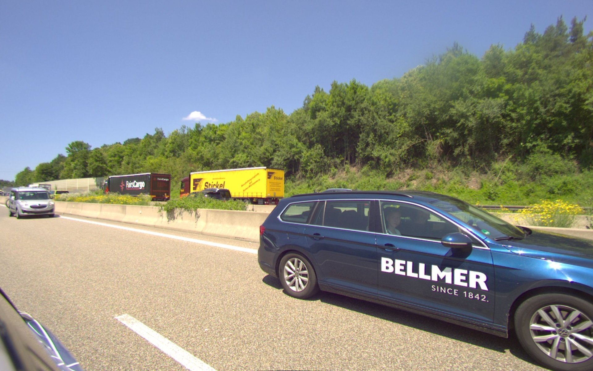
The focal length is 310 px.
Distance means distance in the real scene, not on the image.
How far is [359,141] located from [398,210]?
1506 inches

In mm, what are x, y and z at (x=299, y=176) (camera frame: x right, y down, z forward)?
(1116, -1139, 45692)

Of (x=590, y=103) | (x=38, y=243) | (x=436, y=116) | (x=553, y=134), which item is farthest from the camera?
(x=436, y=116)

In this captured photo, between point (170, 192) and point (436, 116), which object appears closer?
point (436, 116)

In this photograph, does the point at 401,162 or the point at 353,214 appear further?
the point at 401,162

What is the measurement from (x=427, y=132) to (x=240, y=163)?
28.6 m

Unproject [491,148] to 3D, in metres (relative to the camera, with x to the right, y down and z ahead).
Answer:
(21.14, -3.71, 32.58)

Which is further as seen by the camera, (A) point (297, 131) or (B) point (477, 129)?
(A) point (297, 131)

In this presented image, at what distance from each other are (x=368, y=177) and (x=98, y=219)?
2889 centimetres

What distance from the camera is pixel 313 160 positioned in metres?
42.7

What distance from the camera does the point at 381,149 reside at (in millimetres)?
38533

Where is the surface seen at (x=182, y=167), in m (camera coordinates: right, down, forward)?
(-25.11, -3.86, 70.65)

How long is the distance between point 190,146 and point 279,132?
37.8 metres

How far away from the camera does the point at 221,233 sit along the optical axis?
9.70 meters

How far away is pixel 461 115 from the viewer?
31.2m

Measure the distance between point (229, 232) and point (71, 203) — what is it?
1808 cm

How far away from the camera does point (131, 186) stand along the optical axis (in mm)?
40803

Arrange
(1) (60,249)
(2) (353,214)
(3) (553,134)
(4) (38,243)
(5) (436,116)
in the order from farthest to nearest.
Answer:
(5) (436,116) > (3) (553,134) > (4) (38,243) > (1) (60,249) > (2) (353,214)

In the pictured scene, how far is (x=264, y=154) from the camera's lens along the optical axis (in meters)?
46.8

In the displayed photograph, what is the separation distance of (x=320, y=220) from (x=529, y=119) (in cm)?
3101

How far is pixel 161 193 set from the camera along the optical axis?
122 ft

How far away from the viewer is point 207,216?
10587 millimetres

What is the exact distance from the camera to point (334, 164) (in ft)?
141
